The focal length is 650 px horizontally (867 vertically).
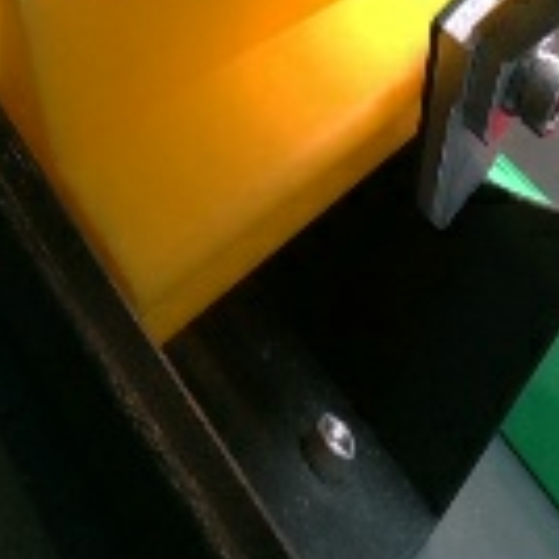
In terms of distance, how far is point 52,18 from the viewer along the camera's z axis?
0.086 metres

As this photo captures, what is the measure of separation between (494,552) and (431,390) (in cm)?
4.7

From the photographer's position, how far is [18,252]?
8.0 cm

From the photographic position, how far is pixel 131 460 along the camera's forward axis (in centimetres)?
7.5

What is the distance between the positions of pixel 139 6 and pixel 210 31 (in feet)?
0.041

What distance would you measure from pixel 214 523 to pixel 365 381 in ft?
0.333

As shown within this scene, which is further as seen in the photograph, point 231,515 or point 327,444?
point 327,444

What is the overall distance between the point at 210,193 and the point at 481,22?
0.153 feet

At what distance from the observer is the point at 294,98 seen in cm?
10.6

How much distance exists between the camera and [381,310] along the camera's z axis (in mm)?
159

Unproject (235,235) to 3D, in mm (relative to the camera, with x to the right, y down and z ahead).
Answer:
(-6, -5, 98)

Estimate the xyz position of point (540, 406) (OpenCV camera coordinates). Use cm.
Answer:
(9.3, 3.4, 22.9)

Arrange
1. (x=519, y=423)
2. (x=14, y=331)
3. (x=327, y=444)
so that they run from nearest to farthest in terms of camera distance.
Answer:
(x=14, y=331), (x=327, y=444), (x=519, y=423)

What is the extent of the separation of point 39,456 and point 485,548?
0.120 metres

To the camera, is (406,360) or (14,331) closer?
(14,331)

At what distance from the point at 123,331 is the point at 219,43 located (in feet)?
0.147

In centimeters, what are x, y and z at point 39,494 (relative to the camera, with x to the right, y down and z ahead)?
(-3.6, 2.4, 10.2)

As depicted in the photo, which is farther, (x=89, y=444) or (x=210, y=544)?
(x=89, y=444)

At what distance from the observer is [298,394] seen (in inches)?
5.99

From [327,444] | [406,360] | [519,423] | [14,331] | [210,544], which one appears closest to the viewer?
[210,544]

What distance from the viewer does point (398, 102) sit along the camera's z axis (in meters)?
0.113

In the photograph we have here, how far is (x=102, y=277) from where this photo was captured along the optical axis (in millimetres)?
77

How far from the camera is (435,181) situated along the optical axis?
11.8 cm
